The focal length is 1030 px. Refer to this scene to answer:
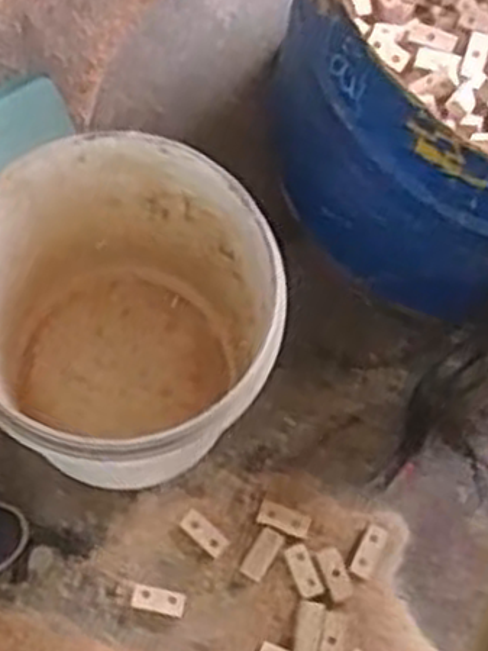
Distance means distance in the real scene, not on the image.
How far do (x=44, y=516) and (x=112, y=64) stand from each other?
24.15 inches

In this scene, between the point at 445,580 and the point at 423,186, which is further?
the point at 445,580

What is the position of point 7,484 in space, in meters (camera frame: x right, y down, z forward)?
(-0.286, 0.193, 1.243)

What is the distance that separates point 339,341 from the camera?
1.306m

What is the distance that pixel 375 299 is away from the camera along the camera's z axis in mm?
1301

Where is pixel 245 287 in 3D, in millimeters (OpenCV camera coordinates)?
(1, -41, 1124)

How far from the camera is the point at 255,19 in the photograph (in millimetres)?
1436

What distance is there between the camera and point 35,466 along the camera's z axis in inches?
49.13

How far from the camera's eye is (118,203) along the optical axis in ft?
3.666

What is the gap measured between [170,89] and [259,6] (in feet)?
0.587

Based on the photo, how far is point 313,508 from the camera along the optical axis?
1.251m

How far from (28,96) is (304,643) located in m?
0.766

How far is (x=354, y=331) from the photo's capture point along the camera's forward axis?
1.305 metres

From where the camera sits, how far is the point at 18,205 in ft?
3.374

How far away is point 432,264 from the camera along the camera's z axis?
1160 millimetres

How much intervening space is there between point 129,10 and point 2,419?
747 millimetres

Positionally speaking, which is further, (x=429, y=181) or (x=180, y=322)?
(x=180, y=322)

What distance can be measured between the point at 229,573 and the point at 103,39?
0.725m

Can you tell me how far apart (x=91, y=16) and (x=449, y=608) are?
0.907 meters

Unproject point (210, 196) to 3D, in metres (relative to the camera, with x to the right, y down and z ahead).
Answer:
(-0.033, -0.129, 1.026)

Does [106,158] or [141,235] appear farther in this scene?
[141,235]
